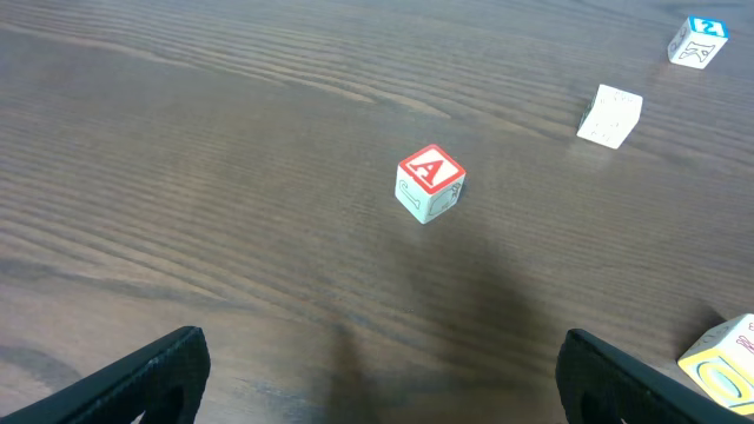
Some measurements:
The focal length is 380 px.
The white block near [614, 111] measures 3.2cm across.
